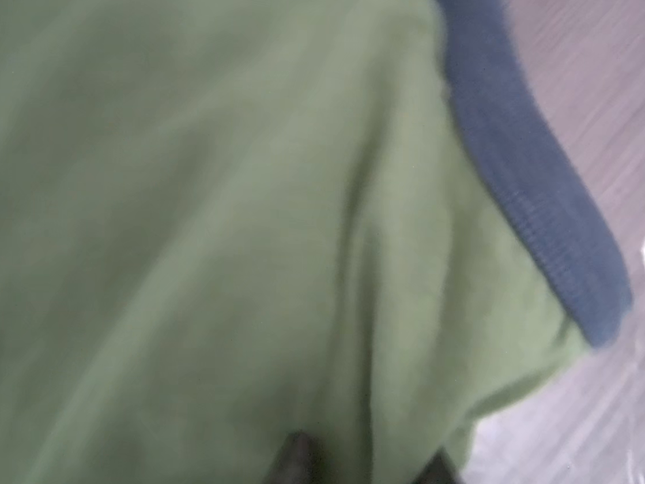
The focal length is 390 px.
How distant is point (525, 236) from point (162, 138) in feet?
0.317

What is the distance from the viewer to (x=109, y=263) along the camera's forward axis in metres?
0.099

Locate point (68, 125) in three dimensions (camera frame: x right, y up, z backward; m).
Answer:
(-0.063, 0.028, -0.102)

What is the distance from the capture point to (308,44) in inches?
3.95

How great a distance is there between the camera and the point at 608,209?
103 mm

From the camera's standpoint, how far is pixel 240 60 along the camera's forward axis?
0.100 m

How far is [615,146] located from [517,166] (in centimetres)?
3.1

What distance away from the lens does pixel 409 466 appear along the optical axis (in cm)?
8.0

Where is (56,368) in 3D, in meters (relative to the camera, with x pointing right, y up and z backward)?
(-0.063, -0.028, -0.097)

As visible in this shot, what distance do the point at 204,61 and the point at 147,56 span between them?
15mm

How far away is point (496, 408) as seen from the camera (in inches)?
3.73

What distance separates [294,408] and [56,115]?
0.091m

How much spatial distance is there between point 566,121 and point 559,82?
0.034 ft

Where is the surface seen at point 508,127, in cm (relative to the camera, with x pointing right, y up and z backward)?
(5.1, 2.9, -10.2)

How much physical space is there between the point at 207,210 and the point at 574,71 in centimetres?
10.6

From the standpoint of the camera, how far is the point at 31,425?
9.6cm

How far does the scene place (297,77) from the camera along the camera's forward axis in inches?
3.93

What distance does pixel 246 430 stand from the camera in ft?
0.311
